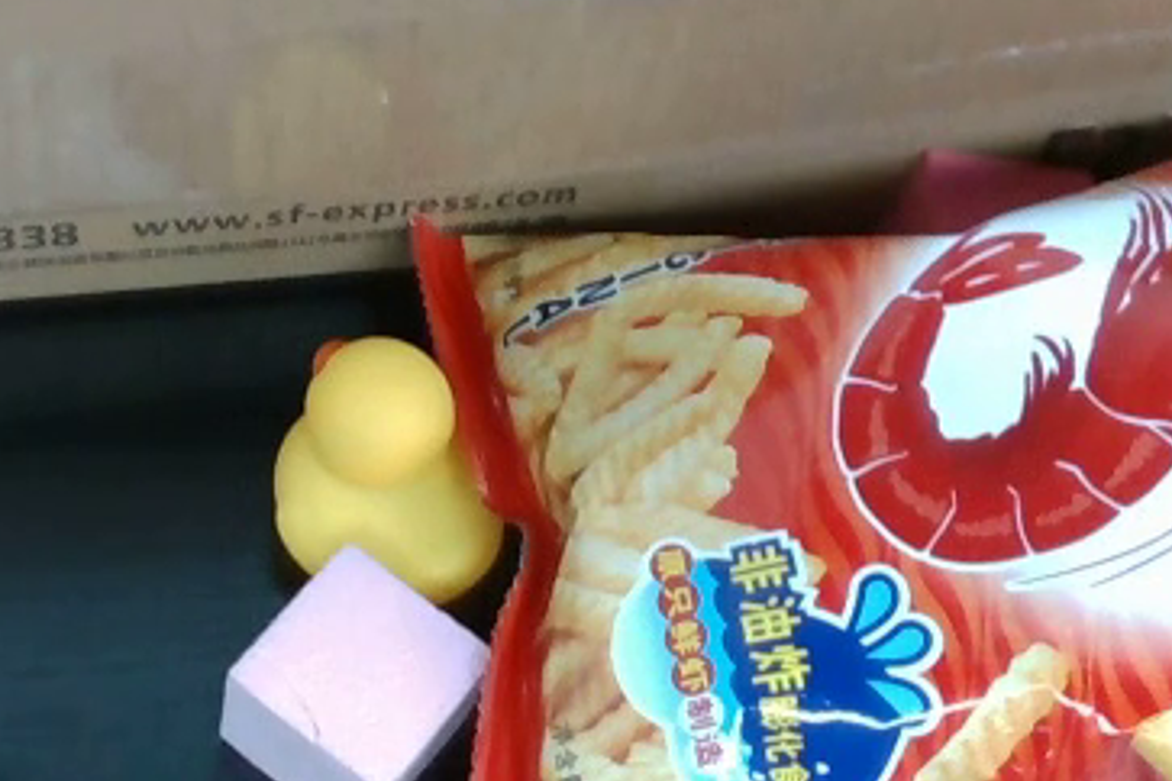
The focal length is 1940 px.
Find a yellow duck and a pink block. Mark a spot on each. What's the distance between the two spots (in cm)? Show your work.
Yellow duck: pixel (369, 469), depth ≈ 38.8 cm
Pink block: pixel (347, 695), depth ≈ 36.3 cm
Difference across the image ≈ 4.4 cm
Depth difference = 38.8 - 36.3 = 2.5 cm
Distance = √(difference across the image² + depth difference²) = √(4.4² + 2.5²) = 5.1 cm
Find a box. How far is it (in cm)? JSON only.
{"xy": [104, 27], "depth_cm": 34.2}
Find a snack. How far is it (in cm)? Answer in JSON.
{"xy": [950, 550], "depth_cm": 33.4}
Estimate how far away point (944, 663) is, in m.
0.329
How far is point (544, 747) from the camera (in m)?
0.344
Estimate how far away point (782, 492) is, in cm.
34.1
